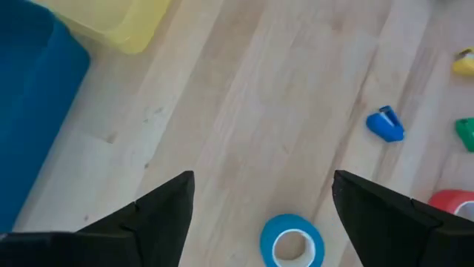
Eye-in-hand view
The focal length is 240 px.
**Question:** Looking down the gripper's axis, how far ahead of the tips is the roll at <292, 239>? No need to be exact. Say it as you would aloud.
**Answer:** eleven centimetres

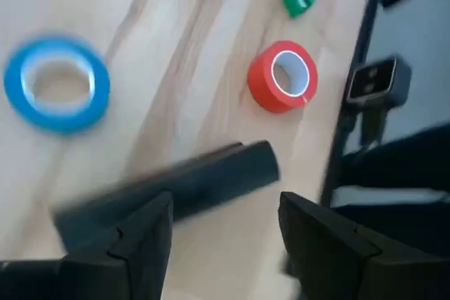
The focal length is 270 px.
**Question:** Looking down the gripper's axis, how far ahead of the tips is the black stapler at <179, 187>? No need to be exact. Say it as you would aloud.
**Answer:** six centimetres

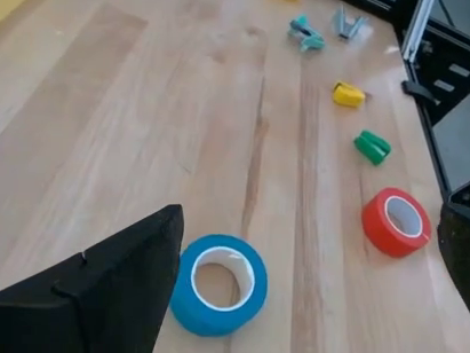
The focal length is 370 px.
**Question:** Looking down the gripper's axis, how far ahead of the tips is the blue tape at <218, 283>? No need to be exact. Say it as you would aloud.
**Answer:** eleven centimetres

